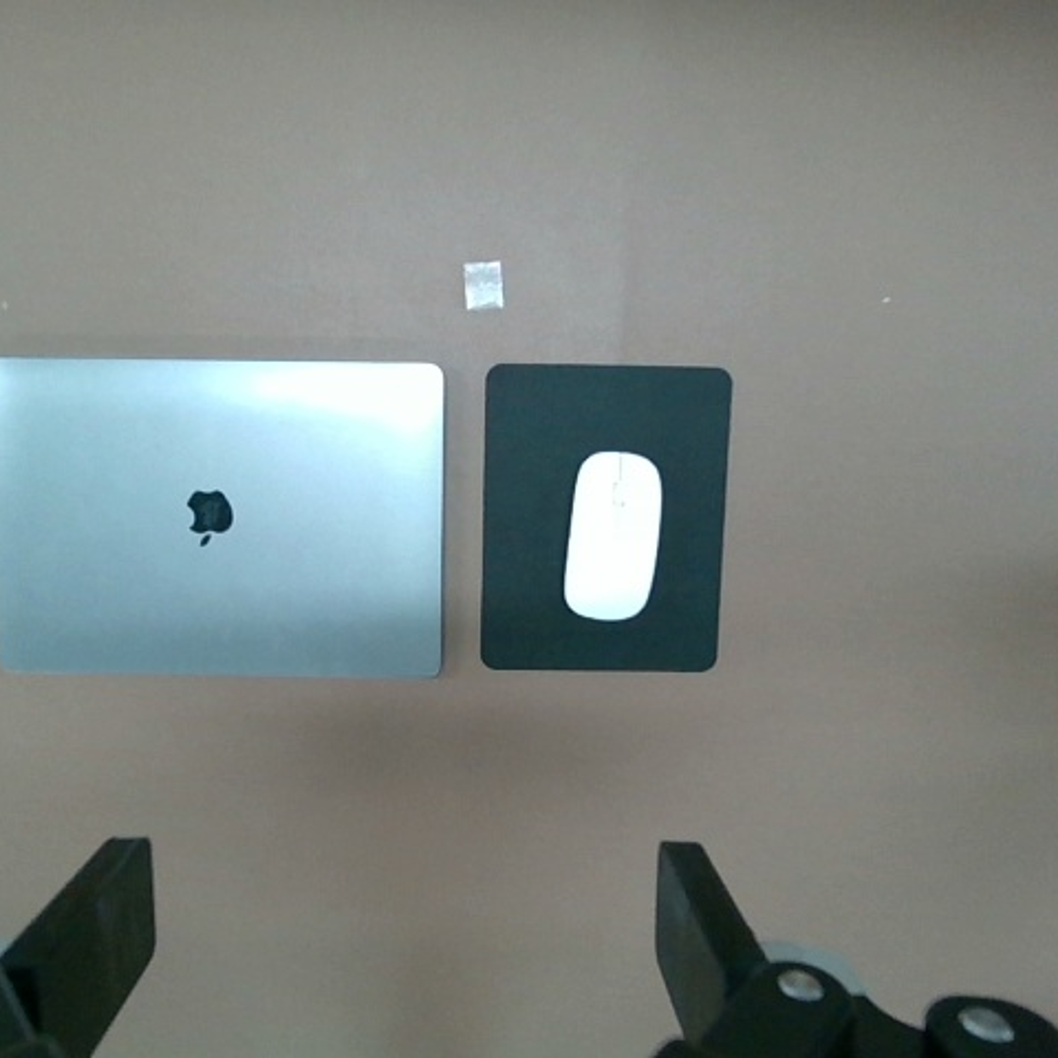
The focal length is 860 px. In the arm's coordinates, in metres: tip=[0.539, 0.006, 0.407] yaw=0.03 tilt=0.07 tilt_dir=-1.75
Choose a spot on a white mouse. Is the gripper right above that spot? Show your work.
White mouse: pixel (613, 538)
Going straight down, the gripper lands at: (455, 533)
Offset right in the picture ≈ 0.107 m
Offset up in the picture ≈ -0.005 m
Picture right, in the arm's axes = (cos(yaw), sin(yaw)) = (cos(0.03), sin(0.03)) = (1.000, 0.030)
Picture up, in the arm's axes = (-sin(yaw), cos(yaw)) = (-0.030, 1.000)
Move = offset right × picture right + offset up × picture up = 0.107 × (1.000, 0.030) + (-0.005) × (-0.030, 1.000) = (0.107, -0.002) m
Target = tip + move = (0.539, 0.006) + (0.107, -0.002) = (0.646, 0.004) m
Length of the move = √(0.107² + (-0.002)²) = 0.107 m
Lined up (within 0.02 m)? 0.107 ≥ 0.02, so no
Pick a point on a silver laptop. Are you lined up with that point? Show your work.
Silver laptop: pixel (201, 516)
Going straight down, the gripper lands at: (455, 533)
Offset right in the picture ≈ -0.169 m
Offset up in the picture ≈ 0.016 m
Picture right, in the arm's axes = (cos(yaw), sin(yaw)) = (cos(0.03), sin(0.03)) = (1.000, 0.030)
Picture up, in the arm's axes = (-sin(yaw), cos(yaw)) = (-0.030, 1.000)
Move = offset right × picture right + offset up × picture up = -0.169 × (1.000, 0.030) + 0.016 × (-0.030, 1.000) = (-0.169, 0.011) m
Target = tip + move = (0.539, 0.006) + (-0.169, 0.011) = (0.370, 0.017) m
Length of the move = √((-0.169)² + 0.011²) = 0.169 m
Lined up (within 0.02 m)? 0.169 ≥ 0.02, so no
